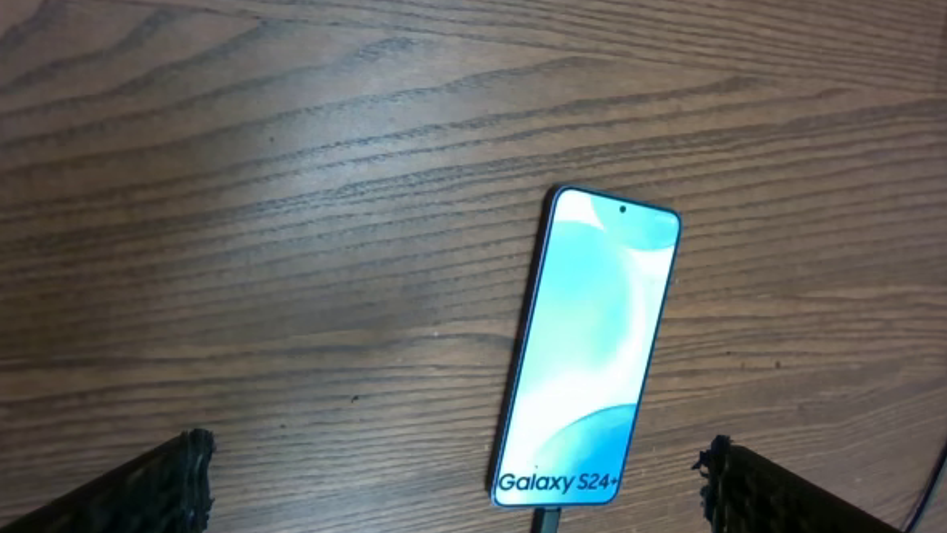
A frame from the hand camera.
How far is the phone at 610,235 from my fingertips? 17.6 centimeters
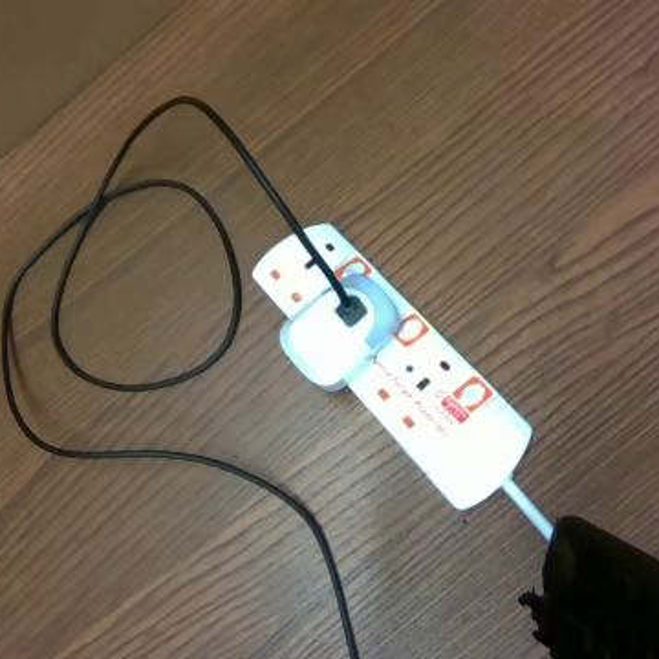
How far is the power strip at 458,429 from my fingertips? 28.2 centimeters
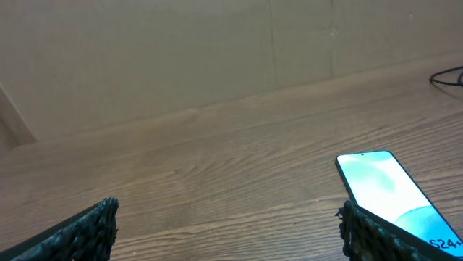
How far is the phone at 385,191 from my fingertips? 26.0 centimeters
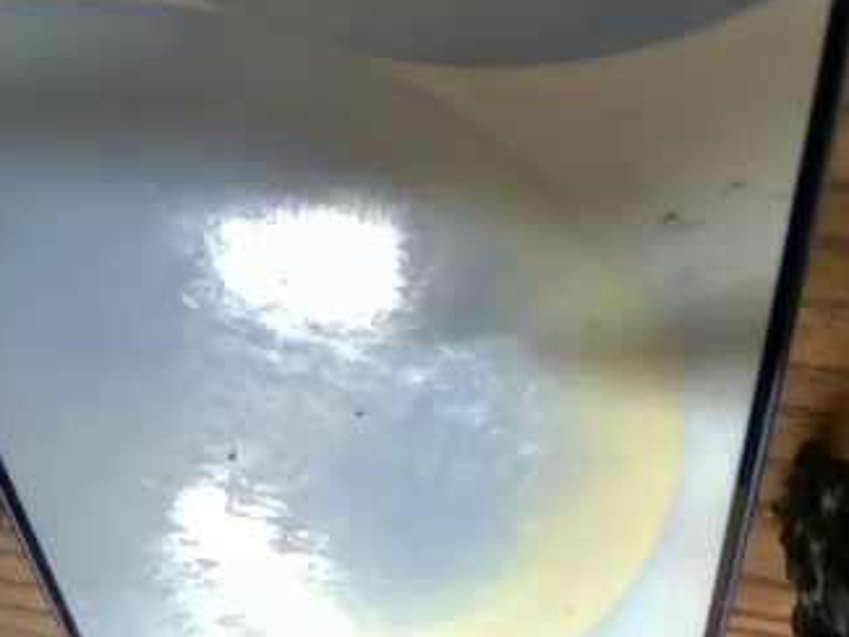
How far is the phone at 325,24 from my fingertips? 5.5 centimeters
